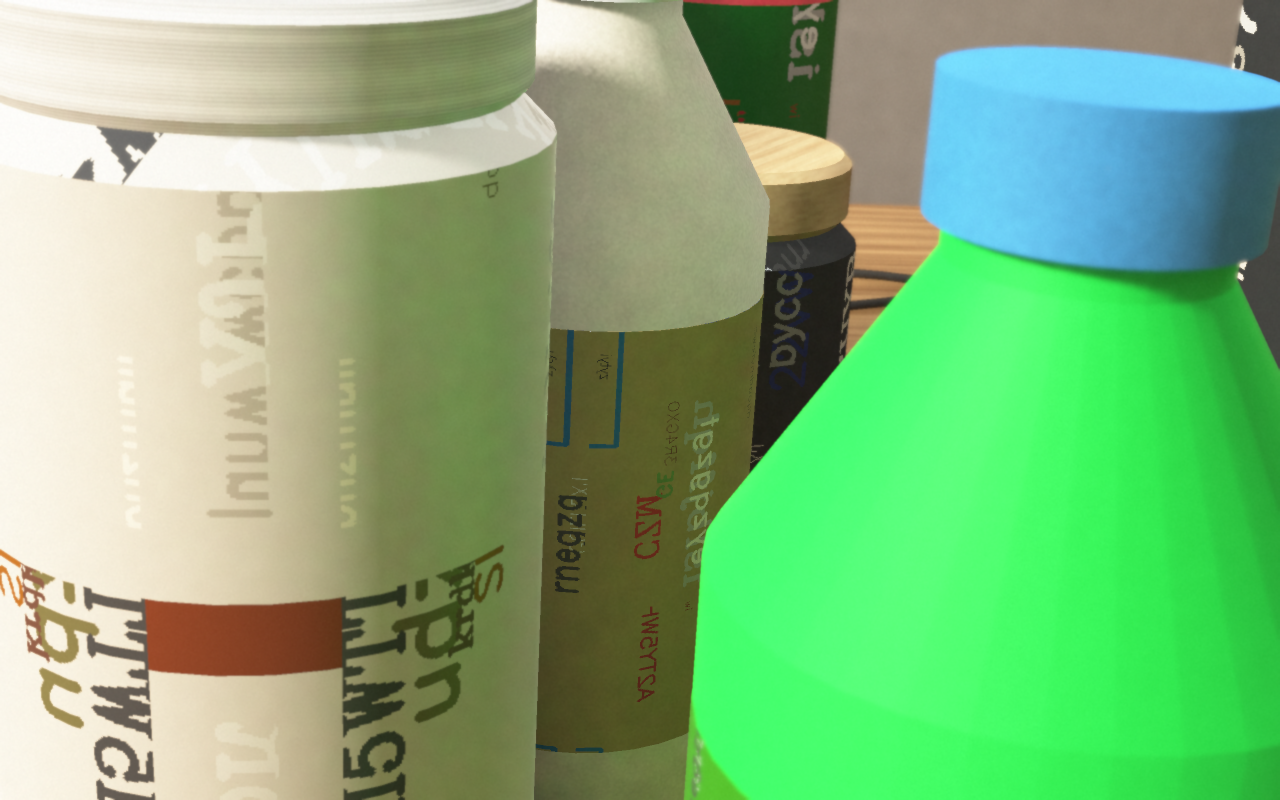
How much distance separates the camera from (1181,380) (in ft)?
0.473

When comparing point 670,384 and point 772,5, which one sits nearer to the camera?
point 670,384

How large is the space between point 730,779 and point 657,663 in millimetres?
147

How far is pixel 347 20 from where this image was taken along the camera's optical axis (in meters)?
0.197

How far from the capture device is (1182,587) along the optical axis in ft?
0.461

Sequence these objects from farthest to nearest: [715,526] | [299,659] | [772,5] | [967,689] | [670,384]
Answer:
[772,5] → [670,384] → [299,659] → [715,526] → [967,689]

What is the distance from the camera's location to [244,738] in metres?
0.221

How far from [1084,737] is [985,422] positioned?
1.04 inches

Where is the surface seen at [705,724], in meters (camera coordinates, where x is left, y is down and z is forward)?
(-0.006, 0.031, 0.165)

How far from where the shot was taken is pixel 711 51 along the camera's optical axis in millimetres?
464

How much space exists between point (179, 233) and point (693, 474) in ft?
0.396

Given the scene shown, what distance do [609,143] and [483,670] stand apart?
89mm

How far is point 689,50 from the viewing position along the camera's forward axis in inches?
11.39

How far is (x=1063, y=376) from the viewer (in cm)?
14.4

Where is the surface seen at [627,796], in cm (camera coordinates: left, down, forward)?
(0.2, 7.1, 31.4)

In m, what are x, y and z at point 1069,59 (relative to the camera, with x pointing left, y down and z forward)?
(-0.039, -0.031, 0.159)

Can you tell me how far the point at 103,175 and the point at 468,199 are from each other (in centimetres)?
4.2

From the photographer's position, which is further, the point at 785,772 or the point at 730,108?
the point at 730,108

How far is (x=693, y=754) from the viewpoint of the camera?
170mm

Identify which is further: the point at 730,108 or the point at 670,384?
the point at 730,108

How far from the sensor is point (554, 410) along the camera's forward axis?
286mm

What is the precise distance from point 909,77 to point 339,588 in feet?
12.119

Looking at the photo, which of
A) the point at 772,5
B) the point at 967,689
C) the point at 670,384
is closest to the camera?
the point at 967,689
